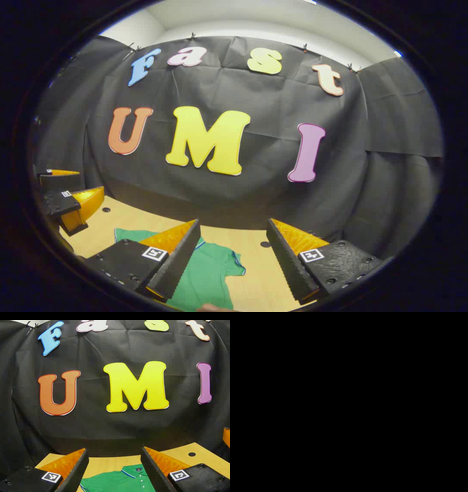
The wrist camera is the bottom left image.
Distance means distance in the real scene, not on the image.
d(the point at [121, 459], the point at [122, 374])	576mm
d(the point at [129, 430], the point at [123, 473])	273mm
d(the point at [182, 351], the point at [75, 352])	695mm
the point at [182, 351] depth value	521mm
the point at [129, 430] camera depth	590mm
